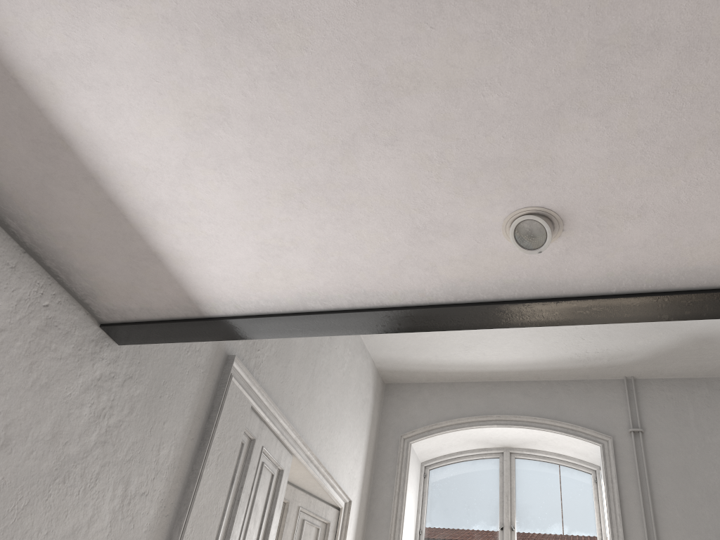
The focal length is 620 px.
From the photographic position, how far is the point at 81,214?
2.14 meters

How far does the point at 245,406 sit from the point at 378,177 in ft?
8.08

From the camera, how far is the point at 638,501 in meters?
5.35

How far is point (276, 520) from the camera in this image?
422cm

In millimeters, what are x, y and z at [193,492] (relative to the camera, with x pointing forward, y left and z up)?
(3205, 855, -1116)

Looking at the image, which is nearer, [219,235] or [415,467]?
[219,235]

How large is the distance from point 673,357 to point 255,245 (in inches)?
192

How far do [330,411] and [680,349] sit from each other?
3174 mm

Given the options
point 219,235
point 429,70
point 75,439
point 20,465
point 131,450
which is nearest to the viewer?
point 429,70

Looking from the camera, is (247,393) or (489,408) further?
(489,408)

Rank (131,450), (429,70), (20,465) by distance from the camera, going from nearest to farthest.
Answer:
(429,70) → (20,465) → (131,450)

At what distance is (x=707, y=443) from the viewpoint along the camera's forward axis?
5.49 m

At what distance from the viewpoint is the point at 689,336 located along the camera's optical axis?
5416 millimetres

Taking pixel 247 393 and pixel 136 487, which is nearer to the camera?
pixel 136 487

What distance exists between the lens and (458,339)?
19.6 ft

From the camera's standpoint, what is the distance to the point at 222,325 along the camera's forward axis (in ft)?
8.38

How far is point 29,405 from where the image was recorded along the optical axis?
2.34 m

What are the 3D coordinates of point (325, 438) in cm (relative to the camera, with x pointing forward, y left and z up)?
(508, 28, -133)

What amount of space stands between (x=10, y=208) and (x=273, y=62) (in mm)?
1210

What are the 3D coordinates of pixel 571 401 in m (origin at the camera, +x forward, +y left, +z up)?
(6.08, -2.07, -1.23)

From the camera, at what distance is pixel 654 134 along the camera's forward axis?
1.57m

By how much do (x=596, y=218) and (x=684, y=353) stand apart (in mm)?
4491

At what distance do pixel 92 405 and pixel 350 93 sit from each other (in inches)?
72.0
